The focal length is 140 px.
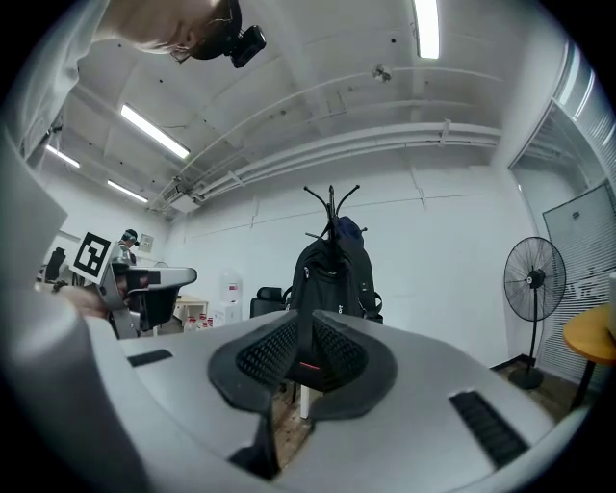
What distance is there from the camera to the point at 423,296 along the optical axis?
1187mm

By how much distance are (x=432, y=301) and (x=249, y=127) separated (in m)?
3.62

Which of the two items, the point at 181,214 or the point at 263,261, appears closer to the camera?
the point at 263,261

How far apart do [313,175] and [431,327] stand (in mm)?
2445

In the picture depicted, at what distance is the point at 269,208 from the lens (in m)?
2.26

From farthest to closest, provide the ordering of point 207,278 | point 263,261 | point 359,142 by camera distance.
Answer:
1. point 207,278
2. point 263,261
3. point 359,142

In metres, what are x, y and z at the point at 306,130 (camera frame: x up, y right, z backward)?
(1.967, -0.032, -2.143)

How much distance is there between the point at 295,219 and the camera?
6.583 ft

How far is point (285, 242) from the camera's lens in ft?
6.43

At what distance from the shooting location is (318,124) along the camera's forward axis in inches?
77.65

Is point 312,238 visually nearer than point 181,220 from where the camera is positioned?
Yes

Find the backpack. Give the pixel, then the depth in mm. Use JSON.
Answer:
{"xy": [331, 274], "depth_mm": 490}

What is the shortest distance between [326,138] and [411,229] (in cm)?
140.6

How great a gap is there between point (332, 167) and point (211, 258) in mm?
2732

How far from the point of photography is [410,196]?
4.876 feet

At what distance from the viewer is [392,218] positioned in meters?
1.52

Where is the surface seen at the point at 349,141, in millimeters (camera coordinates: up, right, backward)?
(1201, 482, -1454)

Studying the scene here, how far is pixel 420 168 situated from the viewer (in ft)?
4.91
